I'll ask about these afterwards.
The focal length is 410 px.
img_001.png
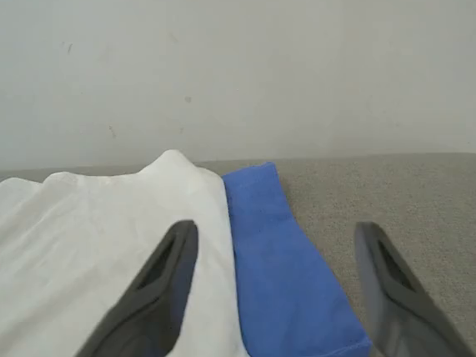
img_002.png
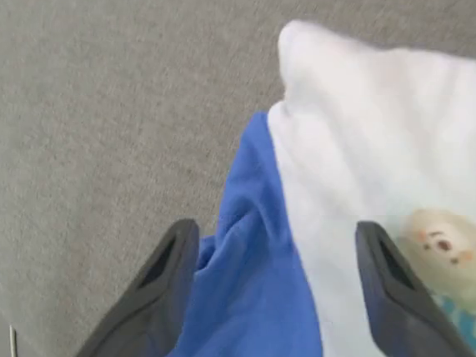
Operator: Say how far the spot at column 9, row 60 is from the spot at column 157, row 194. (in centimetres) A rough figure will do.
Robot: 19 centimeters.
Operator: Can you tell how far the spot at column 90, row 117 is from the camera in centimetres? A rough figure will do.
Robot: 25 centimeters.
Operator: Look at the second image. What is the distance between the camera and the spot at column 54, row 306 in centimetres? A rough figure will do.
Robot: 24 centimeters.
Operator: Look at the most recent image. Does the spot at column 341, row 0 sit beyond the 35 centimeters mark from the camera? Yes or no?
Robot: No.
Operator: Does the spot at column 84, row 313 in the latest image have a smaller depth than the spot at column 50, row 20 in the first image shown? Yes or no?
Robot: Yes.
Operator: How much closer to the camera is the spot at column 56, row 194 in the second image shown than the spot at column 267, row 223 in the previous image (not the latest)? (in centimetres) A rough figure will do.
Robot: 10 centimeters.
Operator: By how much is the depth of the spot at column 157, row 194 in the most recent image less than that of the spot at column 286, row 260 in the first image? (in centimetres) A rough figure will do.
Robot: 11 centimeters.
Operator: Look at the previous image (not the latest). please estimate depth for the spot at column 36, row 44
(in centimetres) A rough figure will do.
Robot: 58 centimeters.
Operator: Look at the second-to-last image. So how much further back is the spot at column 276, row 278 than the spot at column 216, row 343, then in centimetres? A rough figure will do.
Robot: 4 centimeters.
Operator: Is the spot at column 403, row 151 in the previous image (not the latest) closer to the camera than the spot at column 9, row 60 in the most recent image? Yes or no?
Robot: No.
